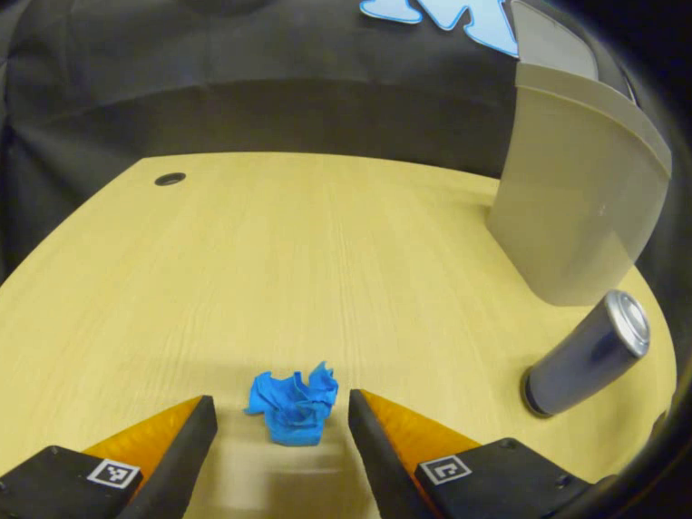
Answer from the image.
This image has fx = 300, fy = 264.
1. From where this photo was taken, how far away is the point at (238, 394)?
6.9 in
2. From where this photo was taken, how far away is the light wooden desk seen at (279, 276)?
11.0 in
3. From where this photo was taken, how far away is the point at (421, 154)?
23.4 in
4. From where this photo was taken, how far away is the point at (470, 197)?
20.0 in
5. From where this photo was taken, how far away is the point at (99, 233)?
11.5 in
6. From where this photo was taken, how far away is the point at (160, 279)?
9.8 in
